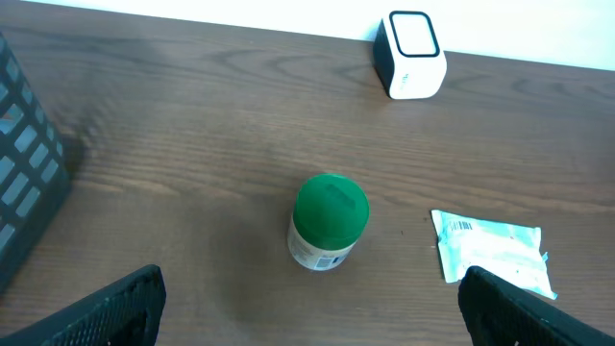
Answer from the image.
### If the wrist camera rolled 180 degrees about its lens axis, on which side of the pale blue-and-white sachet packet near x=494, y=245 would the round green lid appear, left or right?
Right.

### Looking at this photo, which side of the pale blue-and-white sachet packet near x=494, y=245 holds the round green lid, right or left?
Left.

